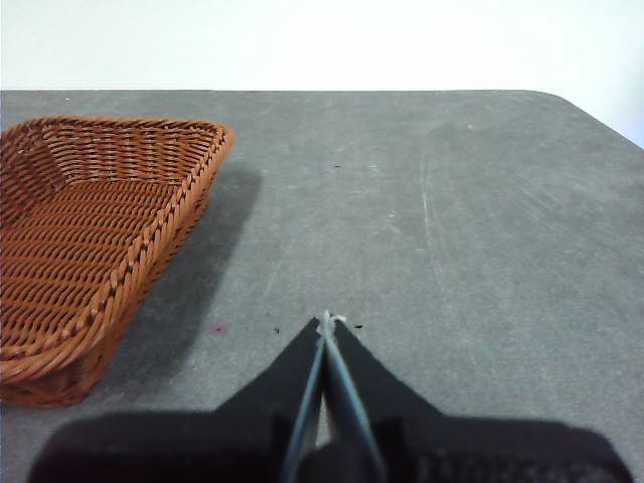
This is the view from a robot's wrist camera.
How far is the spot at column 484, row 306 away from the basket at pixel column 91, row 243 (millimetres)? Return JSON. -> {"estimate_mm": 290}
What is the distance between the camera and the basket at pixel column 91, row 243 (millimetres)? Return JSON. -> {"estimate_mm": 342}
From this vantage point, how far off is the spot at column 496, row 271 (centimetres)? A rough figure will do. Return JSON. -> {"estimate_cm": 35}
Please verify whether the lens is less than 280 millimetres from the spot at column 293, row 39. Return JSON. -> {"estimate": false}
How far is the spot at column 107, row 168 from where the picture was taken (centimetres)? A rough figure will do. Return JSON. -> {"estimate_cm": 43}
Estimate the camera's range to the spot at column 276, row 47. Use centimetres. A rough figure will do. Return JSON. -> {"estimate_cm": 66}
